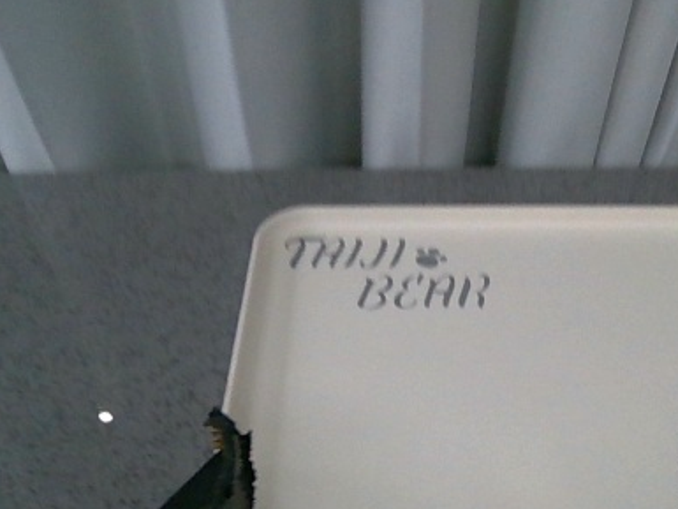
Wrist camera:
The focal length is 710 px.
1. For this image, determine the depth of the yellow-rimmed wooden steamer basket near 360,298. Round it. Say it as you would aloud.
Not visible.
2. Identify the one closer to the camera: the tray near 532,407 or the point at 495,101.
The tray near 532,407.
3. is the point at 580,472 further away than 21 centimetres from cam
Yes.
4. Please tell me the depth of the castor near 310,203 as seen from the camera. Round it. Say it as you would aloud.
Not found.
